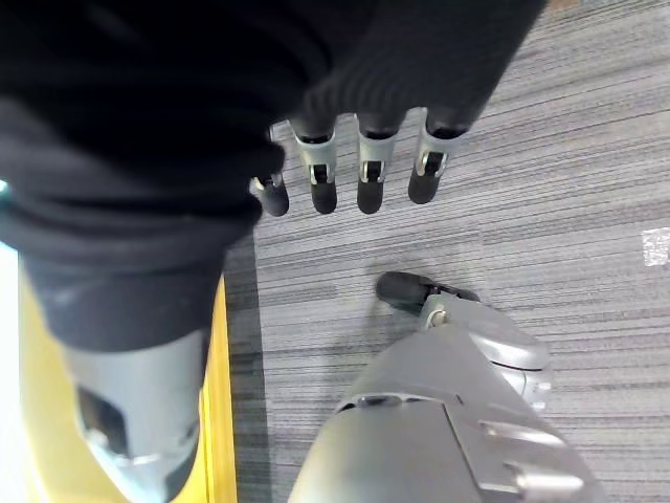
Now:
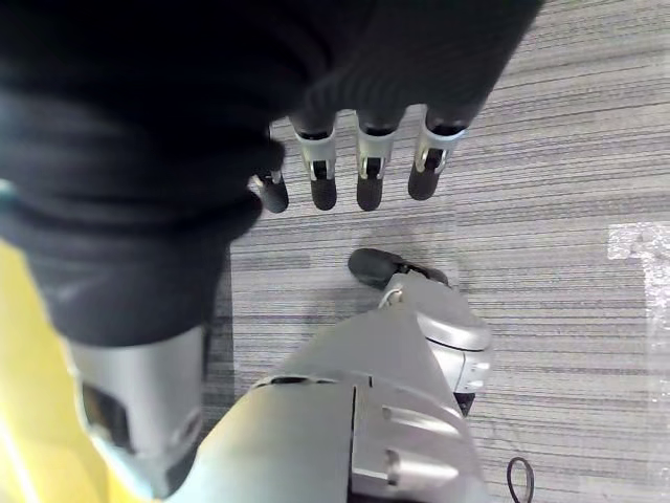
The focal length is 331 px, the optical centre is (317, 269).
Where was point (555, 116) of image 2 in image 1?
[569, 131]
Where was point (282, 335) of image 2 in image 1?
[313, 369]
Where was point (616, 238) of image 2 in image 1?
[650, 244]
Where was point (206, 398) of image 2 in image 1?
[239, 439]
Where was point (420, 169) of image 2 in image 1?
on the gripper
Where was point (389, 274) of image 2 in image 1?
[421, 296]
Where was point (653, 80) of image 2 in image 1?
[662, 87]
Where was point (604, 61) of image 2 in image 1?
[610, 75]
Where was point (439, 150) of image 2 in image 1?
on the gripper
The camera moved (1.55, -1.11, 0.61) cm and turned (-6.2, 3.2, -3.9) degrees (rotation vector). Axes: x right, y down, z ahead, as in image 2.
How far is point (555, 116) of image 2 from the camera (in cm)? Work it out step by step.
Same point in image 1: (569, 131)
Lens distortion: small
Without the rotation = (569, 131) rotated by (6.2, -3.2, 3.9) degrees = (562, 111)
Shift in x = 562 − 555 = 7 px, too small to triangulate
Depth by eye ≈ 51.5 cm
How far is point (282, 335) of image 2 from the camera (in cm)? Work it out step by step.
Same point in image 1: (313, 369)
Lens distortion: small
Without the rotation = (313, 369) rotated by (6.2, -3.2, 3.9) degrees = (289, 330)
Shift in x = 289 − 282 = 7 px, too small to triangulate
Depth by eye ≈ 68.4 cm
